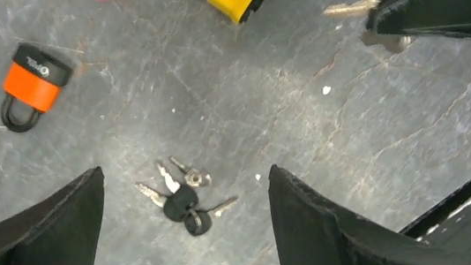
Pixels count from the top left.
Query: If the arm adds an item to the right end of the row formed by the orange padlock and the key near <198, 179>, which one does it go next to, the orange padlock or the key near <198, 179>?
Result: The key.
Query: Would the orange padlock have to move rightward in the image to sit directly above or below the key near <198, 179>?
Result: Yes.
Query: With y measured upward from the image's bottom edge, is the y of the key near <198, 179> greater than the y of the orange padlock?
Result: No.
Query: Moving your eyes downward from the top of the picture, which do you hit first: the orange padlock or the key near <198, 179>?
Result: The orange padlock.
